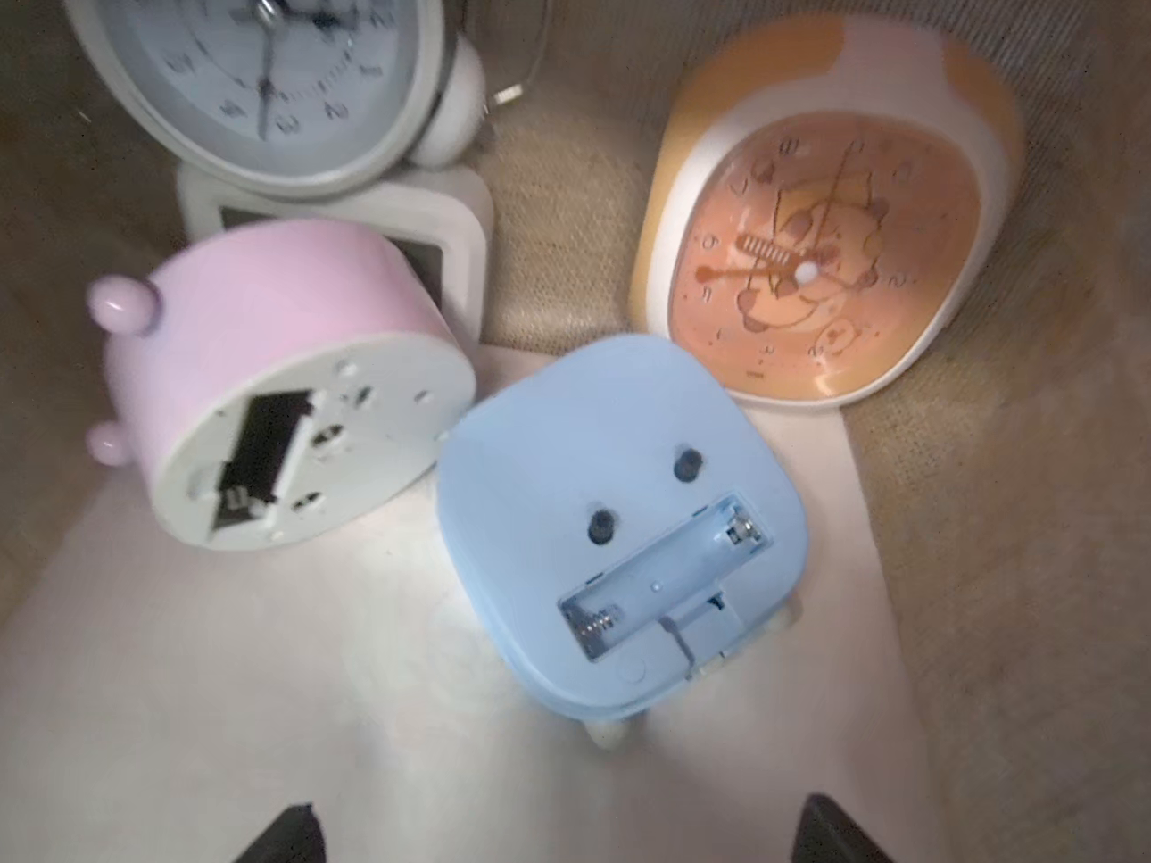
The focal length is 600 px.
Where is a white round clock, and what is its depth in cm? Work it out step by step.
Location: (287, 93)
Edges: (119, 98), (484, 98)
Span in the image = 484 - 119 = 365 px
Physical span ~ 8.3 cm
Distance from the camera = focal length * physical span / span in the image = 600 * 8.3 / 365 = 13.6 cm
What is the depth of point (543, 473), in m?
0.159
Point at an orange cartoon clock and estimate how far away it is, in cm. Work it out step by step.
Location: (840, 148)
Edges: (656, 168), (989, 251)
Span in the image = sqrt((989 - 656)**2 + (251 - 168)**2) = 343 px
Physical span ~ 9.3 cm
Distance from the camera = focal length * physical span / span in the image = 600 * 9.3 / 343 = 16.3 cm
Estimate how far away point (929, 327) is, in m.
0.180
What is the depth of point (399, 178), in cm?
16.1
